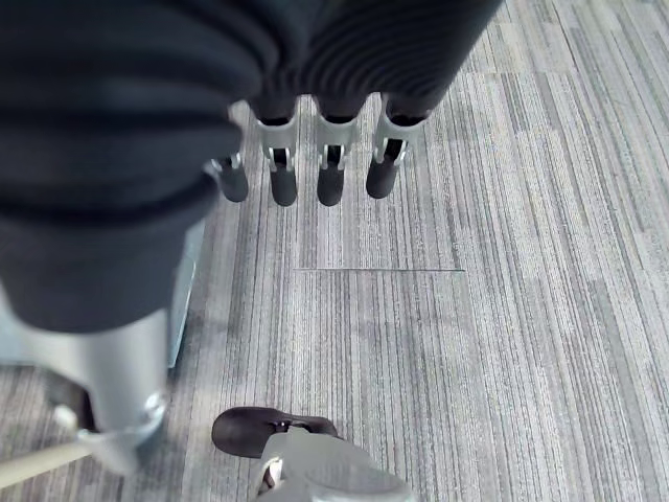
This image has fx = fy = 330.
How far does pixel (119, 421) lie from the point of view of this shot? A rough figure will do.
8cm

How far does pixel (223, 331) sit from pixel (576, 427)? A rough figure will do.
55cm

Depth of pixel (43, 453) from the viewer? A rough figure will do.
34cm

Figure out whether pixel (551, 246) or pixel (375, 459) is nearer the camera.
pixel (375, 459)

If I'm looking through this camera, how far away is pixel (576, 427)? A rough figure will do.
48cm

